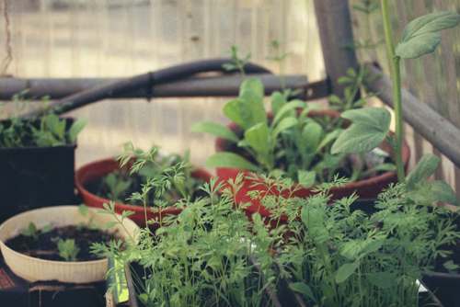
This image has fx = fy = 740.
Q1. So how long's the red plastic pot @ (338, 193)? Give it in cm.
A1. It's about 25.9 centimetres long.

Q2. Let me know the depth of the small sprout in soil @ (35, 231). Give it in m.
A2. Around 1.102 metres.

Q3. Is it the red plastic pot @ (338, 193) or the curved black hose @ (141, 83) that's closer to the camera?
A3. The closer one is the red plastic pot.

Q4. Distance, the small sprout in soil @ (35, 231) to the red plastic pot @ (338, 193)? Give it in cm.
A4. It comes to 45.2 centimetres.

